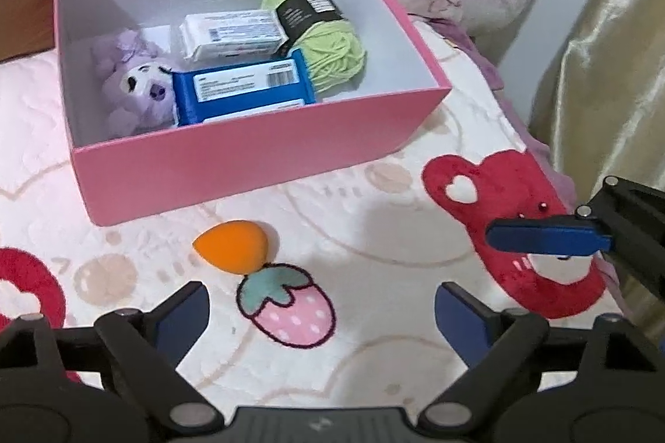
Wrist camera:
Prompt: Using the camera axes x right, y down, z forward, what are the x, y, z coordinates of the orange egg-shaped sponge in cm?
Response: (-6.0, 4.3, 29.9)

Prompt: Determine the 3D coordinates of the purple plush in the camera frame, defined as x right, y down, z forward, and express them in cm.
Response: (-14.1, -8.0, 31.3)

